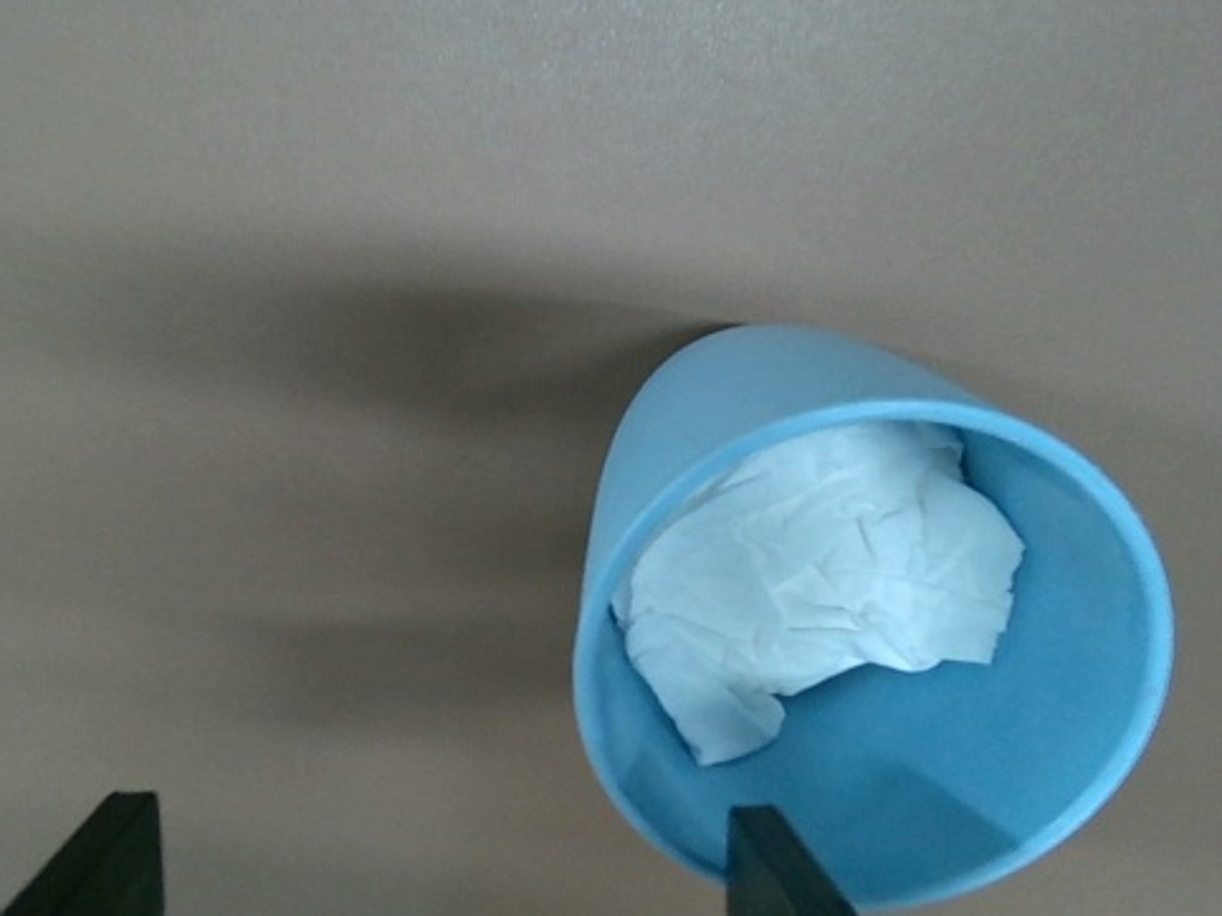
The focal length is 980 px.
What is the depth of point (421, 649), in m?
0.25
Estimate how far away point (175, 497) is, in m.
0.24
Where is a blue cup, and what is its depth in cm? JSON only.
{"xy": [937, 780], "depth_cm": 15.9}
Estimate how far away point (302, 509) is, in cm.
23.8
